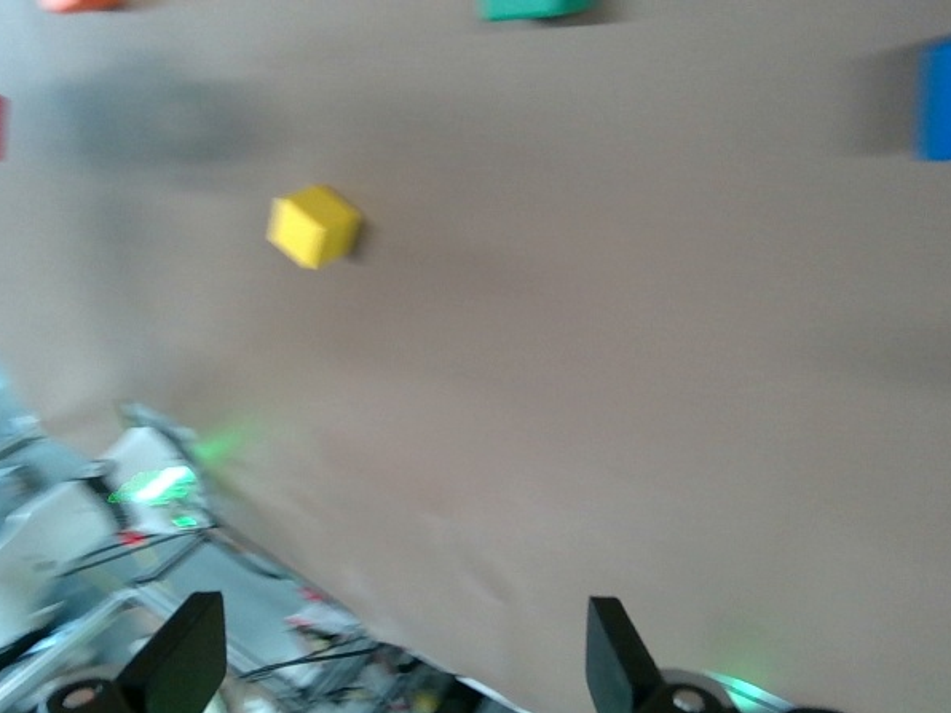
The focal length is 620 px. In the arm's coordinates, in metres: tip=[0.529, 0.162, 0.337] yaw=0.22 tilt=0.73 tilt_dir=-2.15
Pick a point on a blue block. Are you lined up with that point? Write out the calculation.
Blue block: pixel (937, 123)
Where the gripper would land if it went straight down: (710, 229)
Error right in the image ≈ 0.092 m
Error up in the image ≈ 0.083 m
Image right, in the arm's axes = (cos(yaw), sin(yaw)) = (cos(0.22), sin(0.22)) = (0.976, 0.218)
Image up, in the arm's axes = (-sin(yaw), cos(yaw)) = (-0.218, 0.976)
Move = error right · image right + error up · image up = 0.092 · (0.976, 0.218) + 0.083 · (-0.218, 0.976) = (0.072, 0.101) m
New position = tip + move = (0.529, 0.162) + (0.072, 0.101) = (0.601, 0.263) m
Distance to move = √(0.072² + 0.101²) = 0.124 m
Lined up (within 0.02 m)? 0.124 ≥ 0.02, so no
